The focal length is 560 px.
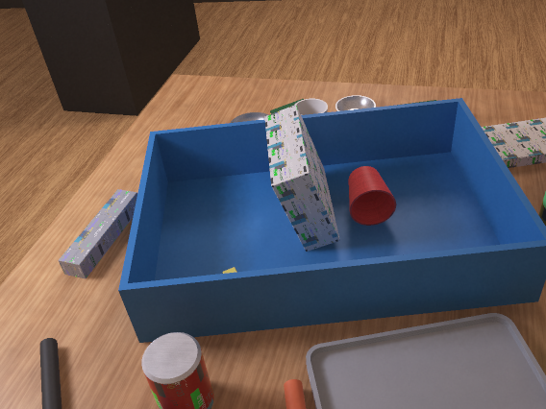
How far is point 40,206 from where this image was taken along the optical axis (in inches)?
82.74

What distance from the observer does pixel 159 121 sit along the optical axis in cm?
132.3

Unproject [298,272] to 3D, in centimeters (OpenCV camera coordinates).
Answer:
(3.5, 9.2, 75.8)

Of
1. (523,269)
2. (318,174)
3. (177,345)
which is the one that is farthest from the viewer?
(318,174)

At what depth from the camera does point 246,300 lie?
790mm

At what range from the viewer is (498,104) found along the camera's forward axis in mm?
1252

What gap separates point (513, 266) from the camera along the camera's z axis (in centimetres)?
77.8

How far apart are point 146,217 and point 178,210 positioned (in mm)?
146

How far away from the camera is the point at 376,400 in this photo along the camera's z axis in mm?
731

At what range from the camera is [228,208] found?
3.451ft

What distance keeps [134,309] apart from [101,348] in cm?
10.3

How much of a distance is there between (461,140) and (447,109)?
0.213 ft

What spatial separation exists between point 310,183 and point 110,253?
15.45 inches

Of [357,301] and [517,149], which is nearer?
[357,301]

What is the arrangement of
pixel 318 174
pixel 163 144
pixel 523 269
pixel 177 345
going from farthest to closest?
pixel 163 144
pixel 318 174
pixel 523 269
pixel 177 345

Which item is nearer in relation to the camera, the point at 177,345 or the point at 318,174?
the point at 177,345

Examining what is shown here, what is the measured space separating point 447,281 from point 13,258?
62.38 inches

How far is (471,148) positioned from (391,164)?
0.162m

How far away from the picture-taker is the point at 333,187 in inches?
42.24

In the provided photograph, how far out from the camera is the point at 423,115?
1.067 metres

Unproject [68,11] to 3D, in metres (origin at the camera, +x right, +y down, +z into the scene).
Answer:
(-0.843, -0.799, 2.280)

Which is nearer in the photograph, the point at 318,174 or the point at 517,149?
the point at 318,174

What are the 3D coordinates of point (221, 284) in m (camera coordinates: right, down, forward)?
(-0.071, 0.110, 0.765)
